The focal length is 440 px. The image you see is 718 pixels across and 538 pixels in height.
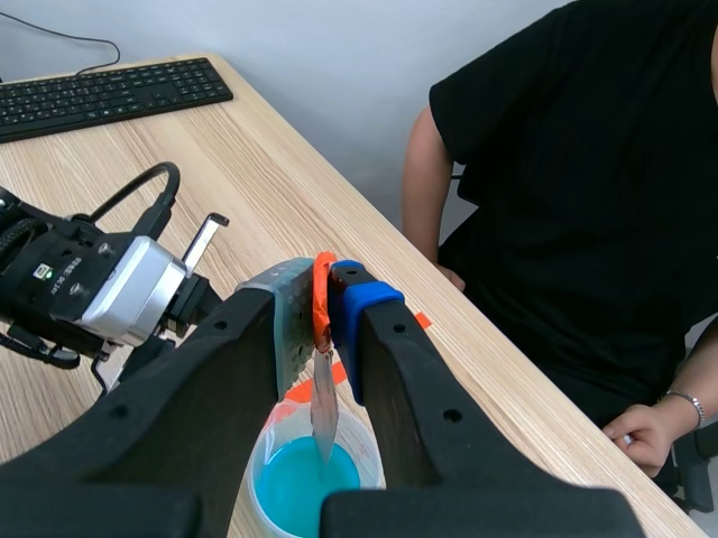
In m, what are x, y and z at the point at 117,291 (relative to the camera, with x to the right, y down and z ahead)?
(-0.116, 0.012, 0.203)

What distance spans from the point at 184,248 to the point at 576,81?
52.4 cm

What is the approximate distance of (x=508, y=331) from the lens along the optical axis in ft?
2.240

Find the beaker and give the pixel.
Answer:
(294, 482)

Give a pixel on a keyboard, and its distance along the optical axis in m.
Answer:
[108,95], 0.647 m

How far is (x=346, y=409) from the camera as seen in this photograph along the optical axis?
0.415 meters

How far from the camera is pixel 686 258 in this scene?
54.0 cm

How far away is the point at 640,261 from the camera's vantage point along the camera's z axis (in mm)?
566

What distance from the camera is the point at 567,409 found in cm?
46.4

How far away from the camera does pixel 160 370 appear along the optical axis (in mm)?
71

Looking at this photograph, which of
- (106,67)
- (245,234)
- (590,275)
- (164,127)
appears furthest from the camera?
(106,67)

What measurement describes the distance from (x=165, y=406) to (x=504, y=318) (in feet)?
2.191

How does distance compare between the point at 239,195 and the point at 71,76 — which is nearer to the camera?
the point at 239,195

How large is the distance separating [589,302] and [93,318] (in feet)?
1.975

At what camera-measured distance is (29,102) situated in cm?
60.6

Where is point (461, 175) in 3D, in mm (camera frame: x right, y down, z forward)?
(171, -163, 783)

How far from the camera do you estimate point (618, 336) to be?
0.629 m

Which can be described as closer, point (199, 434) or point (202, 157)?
point (199, 434)

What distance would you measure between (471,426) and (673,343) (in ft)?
2.445
